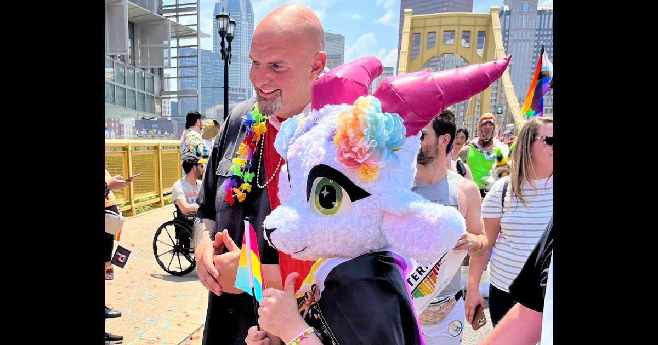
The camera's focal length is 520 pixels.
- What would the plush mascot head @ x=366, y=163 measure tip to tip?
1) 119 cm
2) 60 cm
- 2)
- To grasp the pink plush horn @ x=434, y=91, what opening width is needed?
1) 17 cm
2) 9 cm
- 2)
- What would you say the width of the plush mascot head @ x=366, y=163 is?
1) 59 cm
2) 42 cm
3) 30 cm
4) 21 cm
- 2)
